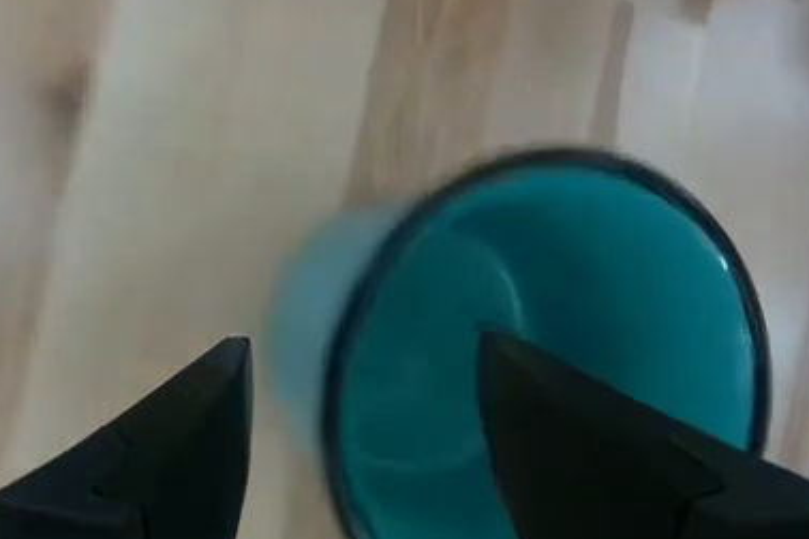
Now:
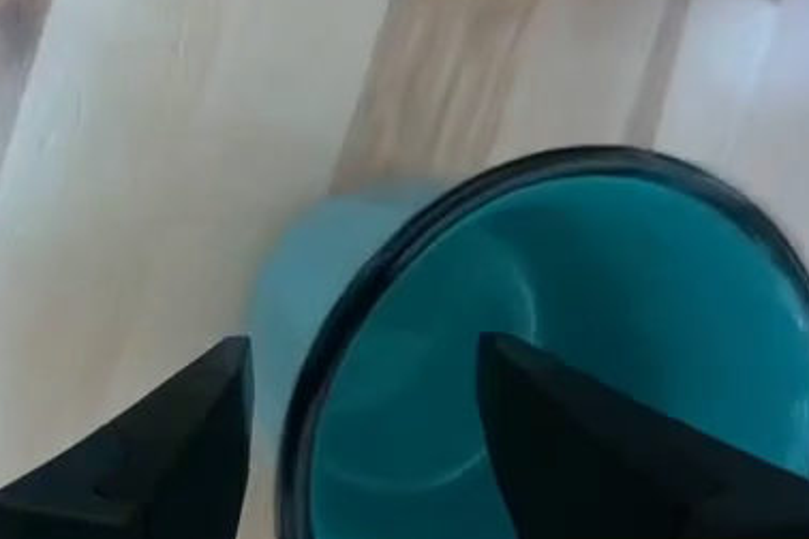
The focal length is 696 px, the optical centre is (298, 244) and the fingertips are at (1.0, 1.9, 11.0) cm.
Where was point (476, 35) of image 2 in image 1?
[449, 77]
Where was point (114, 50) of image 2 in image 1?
[147, 118]
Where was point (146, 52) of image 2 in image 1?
[173, 117]
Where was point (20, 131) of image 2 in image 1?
[72, 192]
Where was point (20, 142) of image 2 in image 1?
[73, 201]
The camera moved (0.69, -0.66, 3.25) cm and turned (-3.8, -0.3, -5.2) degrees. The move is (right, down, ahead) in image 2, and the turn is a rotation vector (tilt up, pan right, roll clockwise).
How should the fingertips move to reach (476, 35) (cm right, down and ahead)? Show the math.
Match in image 1: (449, 77)
Lens distortion: small
With the camera's turn undone = (449, 77) rotated by (3.8, 0.3, 5.2) degrees = (472, 42)
Shift in y = 42 - 35 = 7 px, too small to triangulate
Depth by eye ≈ 21.0 cm
Right of the camera = (x - centre x) · depth / focal length = (476 - 298) · 21.0 / 696 = 5.4 cm
Down from the camera = (y - centre y) · depth / focal length = (35 - 244) · 21.0 / 696 = -6.3 cm
From the fingertips = (right, down, depth) - fingertips = (5.4, -6.3, 21.0) - (1.0, 1.9, 11.0) = (4.4, -8.2, 10.0) cm
Between the fingers? no
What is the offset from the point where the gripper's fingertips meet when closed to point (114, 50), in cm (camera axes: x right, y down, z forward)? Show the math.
Match in image 1: (147, 118)
Lens distortion: small
With the camera's turn undone = (147, 118) rotated by (3.8, 0.3, 5.2) degrees = (163, 57)
Shift in x = 163 - 114 = 49 px
Pixels from centre = 163 - 298 = -135 px
Depth = (focal length · move right - pixels from centre · move ahead) / shift = (696 · 0.69 - (-135) · 3.25) / 49 = (480.24 - (-438.75)) / 49 = 918.99 / 49 = 18.8 cm
Right of the camera = (x - centre x) · depth / focal length = (114 - 298) · 18.8 / 696 = -5.0 cm
Down from the camera = (y - centre y) · depth / focal length = (50 - 244) · 18.8 / 696 = -5.2 cm
From the fingertips = (right, down, depth) - fingertips = (-5.0, -5.2, 18.8) - (1.0, 1.9, 11.0) = (-6.0, -7.1, 7.8) cm
Between the fingers? no
